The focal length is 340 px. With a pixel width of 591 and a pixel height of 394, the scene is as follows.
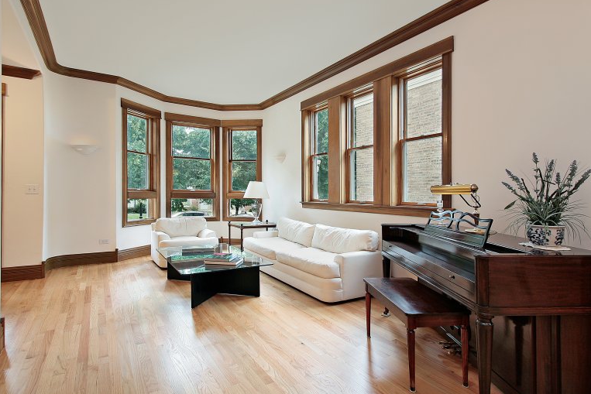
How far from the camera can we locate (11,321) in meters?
3.02

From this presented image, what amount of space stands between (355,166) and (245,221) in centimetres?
303

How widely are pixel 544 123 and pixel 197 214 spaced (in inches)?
231

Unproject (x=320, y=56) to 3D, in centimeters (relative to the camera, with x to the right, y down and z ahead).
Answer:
(33, -189, 451)

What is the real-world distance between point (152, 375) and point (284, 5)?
11.0 ft

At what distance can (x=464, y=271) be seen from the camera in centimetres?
206

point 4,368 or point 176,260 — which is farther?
point 176,260

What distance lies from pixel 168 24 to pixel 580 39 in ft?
12.2

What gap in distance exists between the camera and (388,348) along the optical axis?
8.41 feet

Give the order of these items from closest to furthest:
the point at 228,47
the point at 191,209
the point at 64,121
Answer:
the point at 228,47 → the point at 64,121 → the point at 191,209

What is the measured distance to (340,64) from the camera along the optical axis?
4659mm

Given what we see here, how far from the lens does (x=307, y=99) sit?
18.0 ft

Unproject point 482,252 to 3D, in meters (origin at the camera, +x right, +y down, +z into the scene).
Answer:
(1.11, 0.33, 1.99)

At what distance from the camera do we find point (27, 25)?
11.6 feet

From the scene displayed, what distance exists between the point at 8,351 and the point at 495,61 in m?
4.53

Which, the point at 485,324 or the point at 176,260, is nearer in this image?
the point at 485,324

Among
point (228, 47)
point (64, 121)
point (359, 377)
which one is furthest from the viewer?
point (64, 121)

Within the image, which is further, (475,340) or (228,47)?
(228,47)

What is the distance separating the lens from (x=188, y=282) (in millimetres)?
4442

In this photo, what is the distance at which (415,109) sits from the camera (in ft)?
12.6

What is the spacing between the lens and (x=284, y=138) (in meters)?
6.21

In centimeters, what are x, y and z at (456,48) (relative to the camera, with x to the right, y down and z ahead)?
(156, -144, 326)

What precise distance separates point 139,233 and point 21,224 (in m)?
1.74
